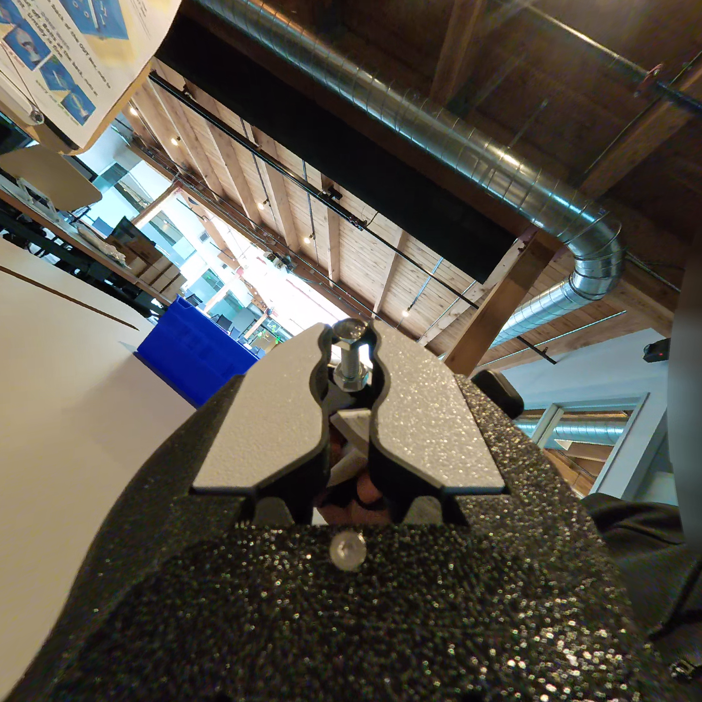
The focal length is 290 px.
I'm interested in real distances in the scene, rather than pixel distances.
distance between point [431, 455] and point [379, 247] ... 486 cm
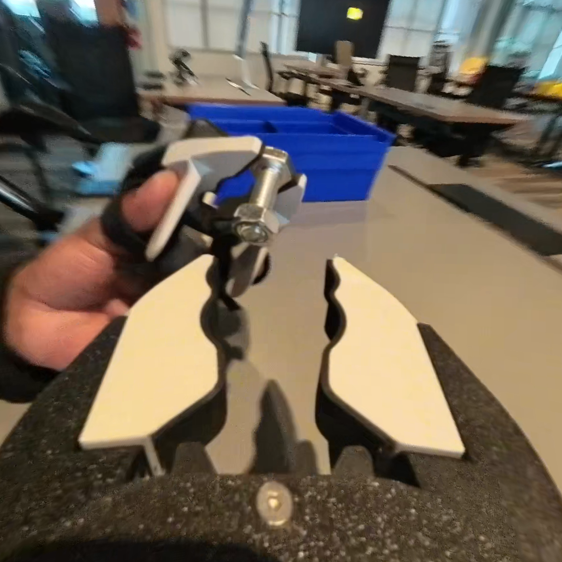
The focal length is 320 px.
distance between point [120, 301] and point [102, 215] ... 5 cm
